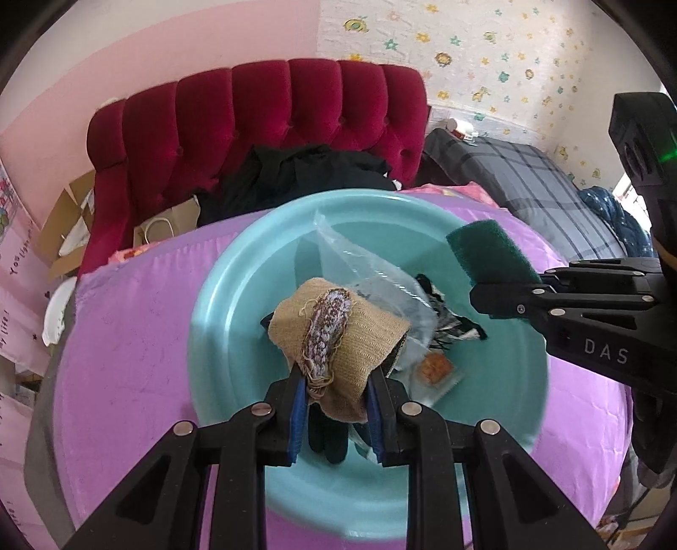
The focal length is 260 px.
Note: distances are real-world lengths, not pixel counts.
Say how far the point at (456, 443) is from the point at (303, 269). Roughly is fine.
around 8 inches
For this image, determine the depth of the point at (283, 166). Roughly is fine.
around 25 inches
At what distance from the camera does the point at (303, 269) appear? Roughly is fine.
around 9 inches
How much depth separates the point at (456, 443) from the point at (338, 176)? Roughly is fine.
around 25 inches
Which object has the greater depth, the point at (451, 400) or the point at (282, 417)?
the point at (451, 400)
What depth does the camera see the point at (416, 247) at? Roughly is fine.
around 10 inches
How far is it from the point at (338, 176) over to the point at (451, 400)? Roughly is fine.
around 26 inches
